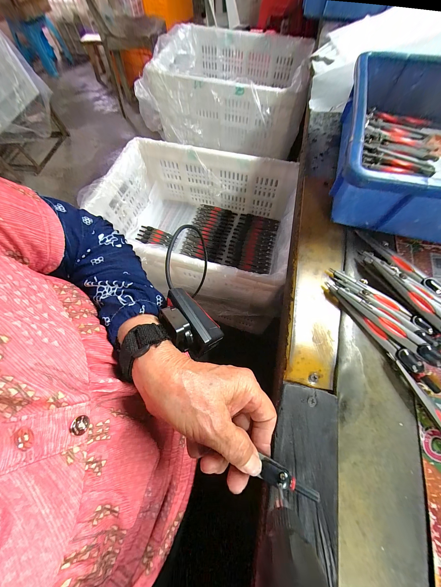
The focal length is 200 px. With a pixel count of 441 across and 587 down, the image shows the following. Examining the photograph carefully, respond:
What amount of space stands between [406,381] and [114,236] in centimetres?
34.2

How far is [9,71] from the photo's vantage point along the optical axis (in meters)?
1.034

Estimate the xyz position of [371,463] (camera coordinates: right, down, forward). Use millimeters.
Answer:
(126, 142, 163)

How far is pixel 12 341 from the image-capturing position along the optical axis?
11.6 cm

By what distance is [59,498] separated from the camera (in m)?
0.117

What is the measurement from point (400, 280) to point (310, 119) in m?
0.334

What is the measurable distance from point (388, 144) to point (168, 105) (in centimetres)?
65.8

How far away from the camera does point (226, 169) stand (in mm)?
534

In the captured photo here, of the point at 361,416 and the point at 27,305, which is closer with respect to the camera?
the point at 27,305

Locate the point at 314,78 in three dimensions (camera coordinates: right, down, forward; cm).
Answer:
(17.5, -40.1, 36.4)

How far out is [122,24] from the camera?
1067 mm

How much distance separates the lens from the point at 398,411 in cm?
17.6

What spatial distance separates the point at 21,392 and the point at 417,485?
0.293 meters

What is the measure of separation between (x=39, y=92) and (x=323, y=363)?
6.598 ft

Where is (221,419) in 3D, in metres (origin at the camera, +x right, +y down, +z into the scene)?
(0.000, 0.089, 0.139)

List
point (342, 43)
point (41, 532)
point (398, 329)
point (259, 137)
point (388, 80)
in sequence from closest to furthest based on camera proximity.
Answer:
point (41, 532) → point (398, 329) → point (388, 80) → point (342, 43) → point (259, 137)

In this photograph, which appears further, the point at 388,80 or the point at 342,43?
the point at 342,43

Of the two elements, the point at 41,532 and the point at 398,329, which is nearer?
the point at 41,532

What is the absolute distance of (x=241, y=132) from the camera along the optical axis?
0.649 m

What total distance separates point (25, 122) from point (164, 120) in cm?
115.7

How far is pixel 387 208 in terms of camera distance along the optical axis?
210mm

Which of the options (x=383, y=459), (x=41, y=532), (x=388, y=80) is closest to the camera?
(x=41, y=532)

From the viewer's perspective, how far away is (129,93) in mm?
1473
